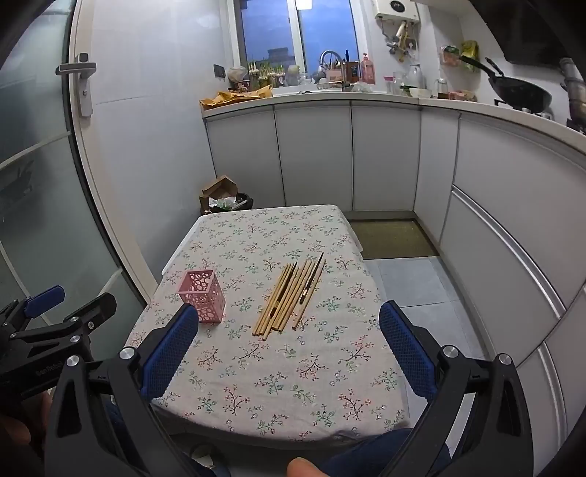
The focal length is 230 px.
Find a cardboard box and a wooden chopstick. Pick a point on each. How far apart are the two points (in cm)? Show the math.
Cardboard box: at (222, 188), depth ≈ 117.9 cm
Wooden chopstick: at (316, 279), depth ≈ 56.4 cm
Gap across the image ≈ 58.2 cm
Depth gap = 117.9 - 56.4 = 61.5 cm
Total distance = √(gap across the image² + depth gap²) = √(58.2² + 61.5²) = 84.7 cm
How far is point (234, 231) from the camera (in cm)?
79.6
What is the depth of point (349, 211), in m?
1.328
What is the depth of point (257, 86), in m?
1.426
